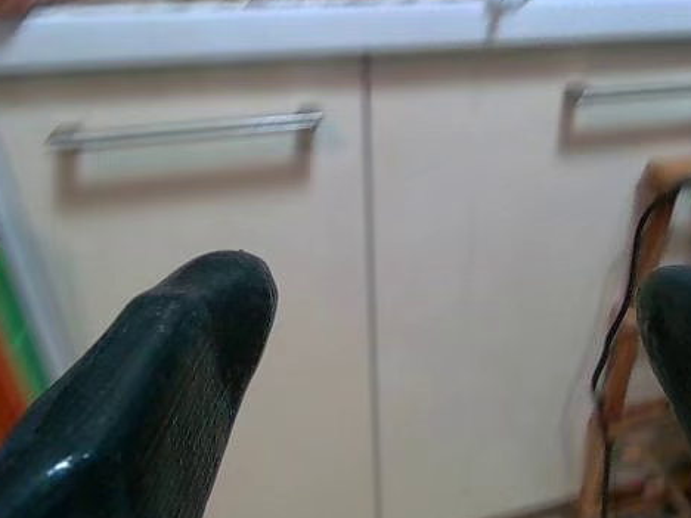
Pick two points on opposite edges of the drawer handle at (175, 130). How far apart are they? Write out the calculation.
Physical size ≈ 21.3 cm
Opposite edges: (46, 139), (321, 122)
Size in pixels = √((321 − 46)² + (139 − 122)²) = 276 px
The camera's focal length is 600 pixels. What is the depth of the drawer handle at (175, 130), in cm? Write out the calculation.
Distance from the camera = focal length × physical size ÷ size in pixels = 600 × 21.3 ÷ 276 = 46.3 cm
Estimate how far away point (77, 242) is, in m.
0.51
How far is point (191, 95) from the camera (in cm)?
46.6
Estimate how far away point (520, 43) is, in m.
0.51
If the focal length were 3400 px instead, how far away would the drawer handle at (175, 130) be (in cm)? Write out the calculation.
Distance from the camera = focal length × physical size ÷ size in pixels = 3400 × 21.3 ÷ 276 = 262.4 cm
